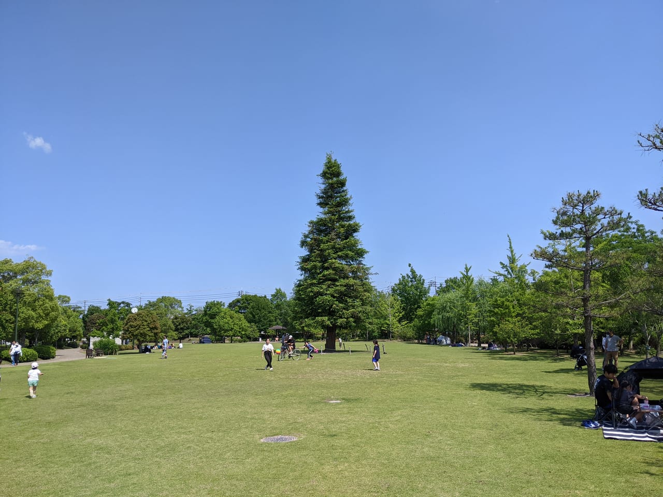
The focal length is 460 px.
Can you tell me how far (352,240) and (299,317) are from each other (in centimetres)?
852

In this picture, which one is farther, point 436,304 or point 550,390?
point 436,304

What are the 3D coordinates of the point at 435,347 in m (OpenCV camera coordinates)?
(11.83, 11.19, 52.41)

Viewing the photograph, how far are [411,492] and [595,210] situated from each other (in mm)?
11409

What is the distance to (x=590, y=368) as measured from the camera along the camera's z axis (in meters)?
13.5

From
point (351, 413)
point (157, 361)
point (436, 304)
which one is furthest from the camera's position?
point (436, 304)

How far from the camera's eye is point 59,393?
16750mm

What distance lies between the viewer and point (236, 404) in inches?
526

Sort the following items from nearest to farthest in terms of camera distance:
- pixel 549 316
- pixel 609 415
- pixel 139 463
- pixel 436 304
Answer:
pixel 139 463, pixel 609 415, pixel 549 316, pixel 436 304

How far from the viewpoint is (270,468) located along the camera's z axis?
727 cm

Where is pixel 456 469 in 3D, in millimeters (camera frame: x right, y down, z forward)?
(1905, 3379, 7070)

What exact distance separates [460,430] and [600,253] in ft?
25.3

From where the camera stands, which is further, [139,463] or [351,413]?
[351,413]

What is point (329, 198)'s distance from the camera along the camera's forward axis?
44.1 meters

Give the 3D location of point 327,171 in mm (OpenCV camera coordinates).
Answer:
(-421, -7353, 44188)

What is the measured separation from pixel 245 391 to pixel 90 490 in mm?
9772

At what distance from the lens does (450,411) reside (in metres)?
11.8

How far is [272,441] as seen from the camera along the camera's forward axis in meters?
8.92

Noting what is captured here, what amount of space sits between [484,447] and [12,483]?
7.61m

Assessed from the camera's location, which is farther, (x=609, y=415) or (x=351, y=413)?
(x=351, y=413)

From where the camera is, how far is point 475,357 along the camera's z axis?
1278 inches

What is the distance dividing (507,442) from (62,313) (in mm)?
73630

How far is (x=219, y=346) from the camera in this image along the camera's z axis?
208ft
